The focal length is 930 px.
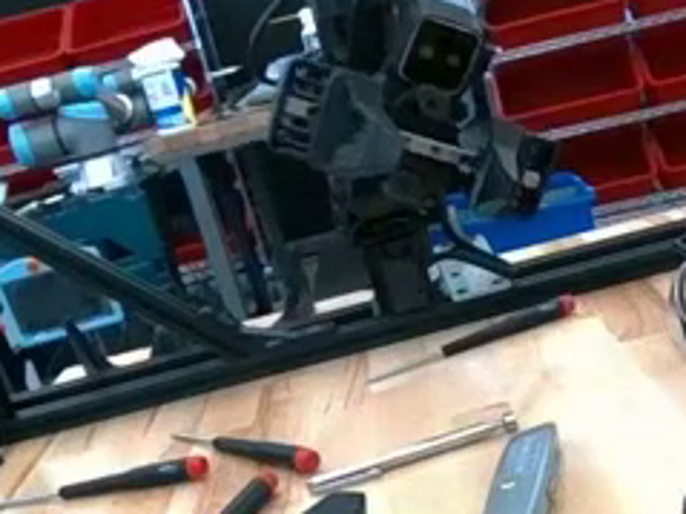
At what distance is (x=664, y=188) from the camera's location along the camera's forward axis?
3.54 metres

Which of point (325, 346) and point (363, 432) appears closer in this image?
point (363, 432)

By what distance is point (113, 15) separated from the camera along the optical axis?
436.7cm

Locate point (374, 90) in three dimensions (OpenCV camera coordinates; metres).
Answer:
(0.020, -0.095, 0.555)

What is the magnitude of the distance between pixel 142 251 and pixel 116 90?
0.46 m

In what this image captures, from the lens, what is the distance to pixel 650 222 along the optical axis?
0.88m

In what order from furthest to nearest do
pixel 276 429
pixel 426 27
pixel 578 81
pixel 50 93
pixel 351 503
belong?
pixel 578 81, pixel 50 93, pixel 276 429, pixel 426 27, pixel 351 503

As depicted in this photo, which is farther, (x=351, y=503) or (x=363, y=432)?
(x=363, y=432)

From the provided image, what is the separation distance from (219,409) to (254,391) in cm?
3.2

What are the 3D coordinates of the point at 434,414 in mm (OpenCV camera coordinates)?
(61, 103, 593)

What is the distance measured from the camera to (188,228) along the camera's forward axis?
2.94 metres

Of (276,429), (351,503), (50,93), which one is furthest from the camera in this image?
(50,93)

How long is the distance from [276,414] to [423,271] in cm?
17.1

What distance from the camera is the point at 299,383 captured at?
0.73 metres

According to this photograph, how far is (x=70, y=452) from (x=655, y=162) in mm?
3137

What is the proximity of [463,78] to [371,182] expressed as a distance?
0.14 metres

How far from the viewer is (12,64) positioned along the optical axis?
14.069 ft

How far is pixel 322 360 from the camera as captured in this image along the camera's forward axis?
76.3cm

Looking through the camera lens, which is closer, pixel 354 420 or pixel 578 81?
pixel 354 420

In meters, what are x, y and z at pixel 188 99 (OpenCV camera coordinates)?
(-0.419, -0.428, 2.688)

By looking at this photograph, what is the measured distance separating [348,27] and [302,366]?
279 mm

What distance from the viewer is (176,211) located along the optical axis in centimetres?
289.2

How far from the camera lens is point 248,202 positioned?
289.7 cm
